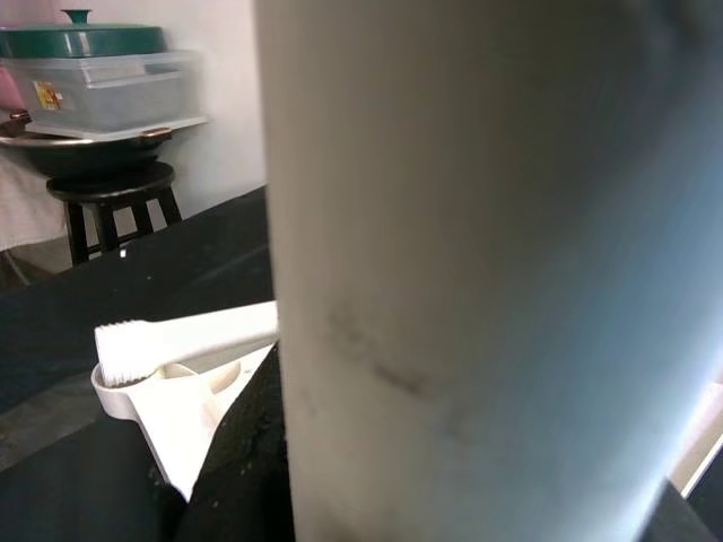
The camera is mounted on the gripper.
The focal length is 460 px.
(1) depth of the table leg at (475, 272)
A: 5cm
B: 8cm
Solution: A: 5cm
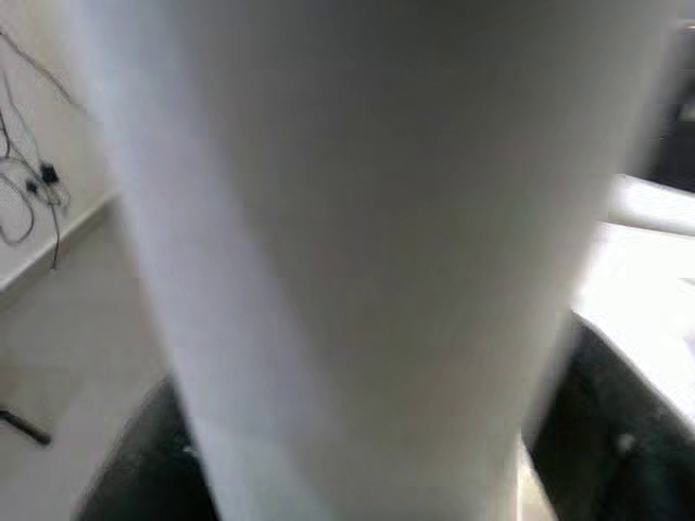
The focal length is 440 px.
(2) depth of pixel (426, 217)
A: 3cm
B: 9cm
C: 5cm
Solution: C: 5cm
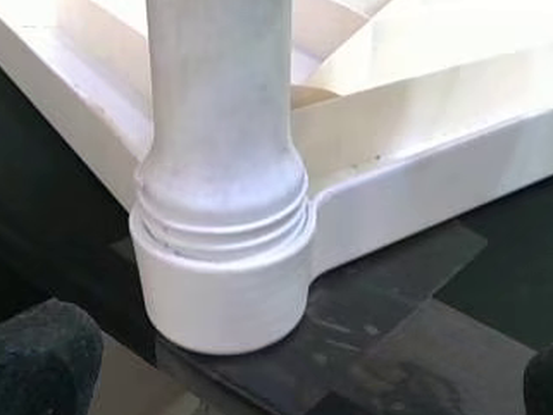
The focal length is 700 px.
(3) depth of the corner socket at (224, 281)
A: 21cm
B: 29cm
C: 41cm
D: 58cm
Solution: A: 21cm
